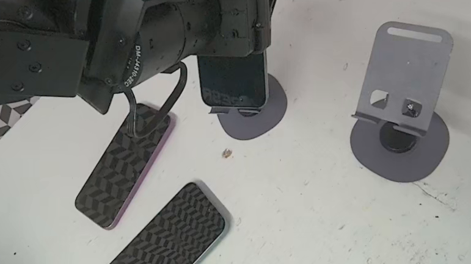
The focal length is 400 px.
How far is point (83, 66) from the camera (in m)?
0.216
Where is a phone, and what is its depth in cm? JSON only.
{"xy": [154, 261], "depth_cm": 41.9}
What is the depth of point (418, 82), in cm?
33.5
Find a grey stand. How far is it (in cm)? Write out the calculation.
Location: (395, 99)
Opposite edges: (391, 180), (421, 25)
Size in pixels = sqrt((421 - 391)**2 + (180 - 25)**2) = 158 px
Real size ~ 14.0 cm
Depth = focal length * real size / size in pixels = 400 * 14.0 / 158 = 35.4 cm
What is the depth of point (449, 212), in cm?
35.2
